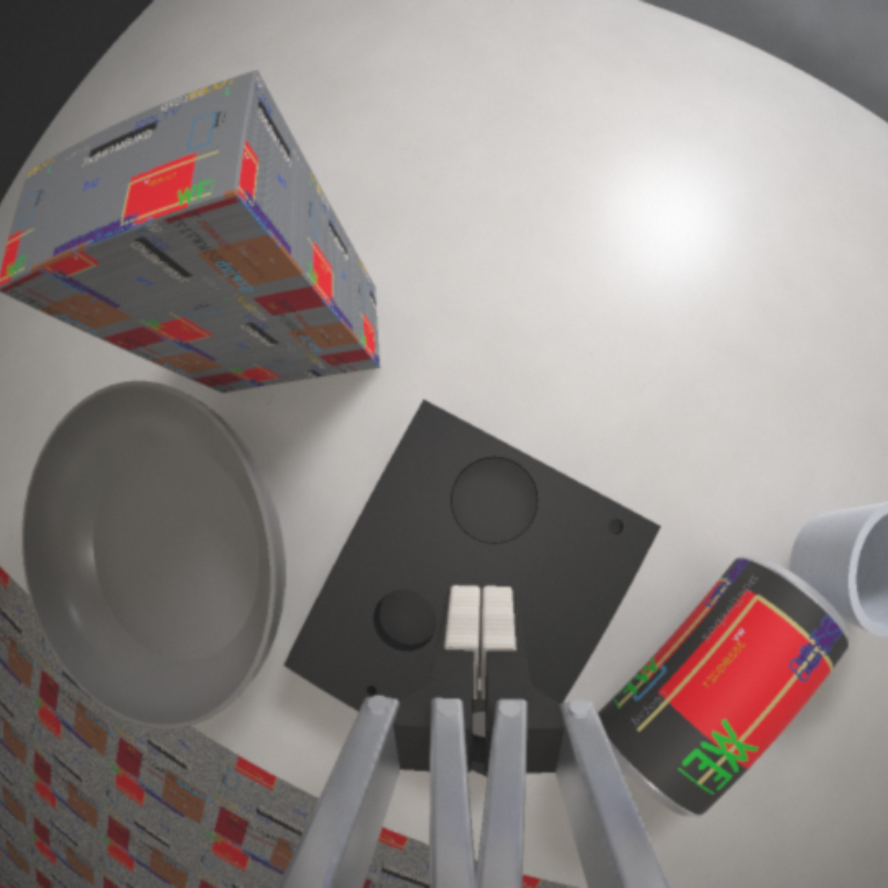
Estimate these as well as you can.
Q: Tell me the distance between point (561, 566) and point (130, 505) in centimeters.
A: 25
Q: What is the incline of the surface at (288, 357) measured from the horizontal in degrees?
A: 90
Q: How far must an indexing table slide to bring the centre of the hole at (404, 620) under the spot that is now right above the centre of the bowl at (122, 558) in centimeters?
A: 15
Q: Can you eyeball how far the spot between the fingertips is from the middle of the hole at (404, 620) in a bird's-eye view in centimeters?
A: 4
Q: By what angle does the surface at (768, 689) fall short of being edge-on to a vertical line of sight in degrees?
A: 84
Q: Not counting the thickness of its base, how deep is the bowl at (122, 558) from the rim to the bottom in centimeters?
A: 4
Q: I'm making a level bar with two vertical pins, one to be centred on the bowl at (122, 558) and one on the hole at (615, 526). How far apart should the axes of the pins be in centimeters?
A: 24
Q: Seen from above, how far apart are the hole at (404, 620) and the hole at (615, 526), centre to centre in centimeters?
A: 10
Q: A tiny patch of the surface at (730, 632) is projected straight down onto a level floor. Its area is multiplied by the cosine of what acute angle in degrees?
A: 53
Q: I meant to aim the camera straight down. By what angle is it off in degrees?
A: 9
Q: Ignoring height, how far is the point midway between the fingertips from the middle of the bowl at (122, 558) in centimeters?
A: 18
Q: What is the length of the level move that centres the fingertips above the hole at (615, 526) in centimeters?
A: 6
